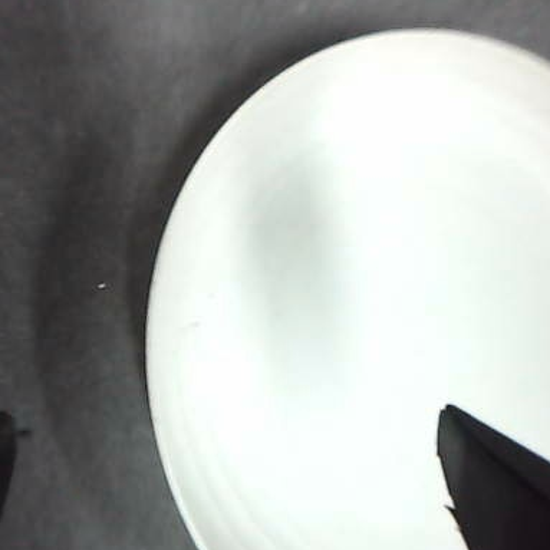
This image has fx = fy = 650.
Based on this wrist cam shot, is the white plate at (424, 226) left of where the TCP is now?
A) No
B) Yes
A
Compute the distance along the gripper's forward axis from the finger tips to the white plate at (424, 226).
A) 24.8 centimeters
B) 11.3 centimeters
B
